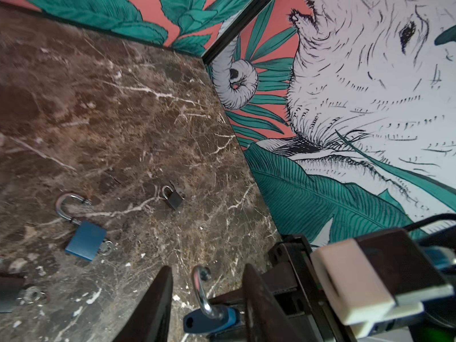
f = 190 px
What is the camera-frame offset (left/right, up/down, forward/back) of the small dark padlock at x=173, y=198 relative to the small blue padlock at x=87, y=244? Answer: right: 10.2 centimetres; up: 4.0 centimetres; forward: 13.2 centimetres
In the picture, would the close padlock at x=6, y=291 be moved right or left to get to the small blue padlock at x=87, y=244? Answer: right
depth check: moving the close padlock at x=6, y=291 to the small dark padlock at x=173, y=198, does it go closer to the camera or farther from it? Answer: farther
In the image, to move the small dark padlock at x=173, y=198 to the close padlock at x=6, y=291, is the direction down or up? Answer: down
